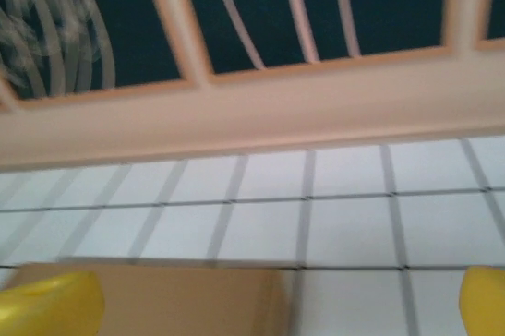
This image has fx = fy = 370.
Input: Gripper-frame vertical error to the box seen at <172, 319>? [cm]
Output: down: 17.9 centimetres
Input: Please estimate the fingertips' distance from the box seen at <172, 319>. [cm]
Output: 24.0 centimetres
